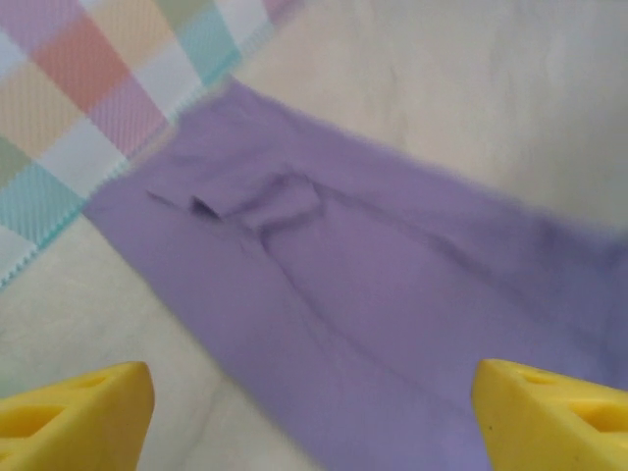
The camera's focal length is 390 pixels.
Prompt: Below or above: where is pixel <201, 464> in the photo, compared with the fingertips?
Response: below

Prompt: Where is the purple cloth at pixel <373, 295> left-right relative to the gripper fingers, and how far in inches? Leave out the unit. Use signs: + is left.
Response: -2.4

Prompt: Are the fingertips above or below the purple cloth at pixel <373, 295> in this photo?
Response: below

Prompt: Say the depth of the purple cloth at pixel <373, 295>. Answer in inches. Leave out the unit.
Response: 14.5

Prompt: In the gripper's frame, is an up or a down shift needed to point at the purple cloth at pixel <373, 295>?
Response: down

